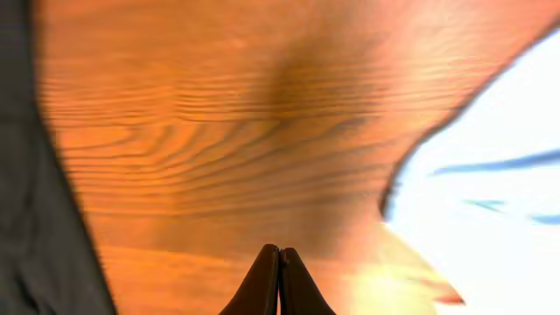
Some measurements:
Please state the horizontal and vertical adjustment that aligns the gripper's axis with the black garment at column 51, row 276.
25.3cm to the left / 18.1cm down
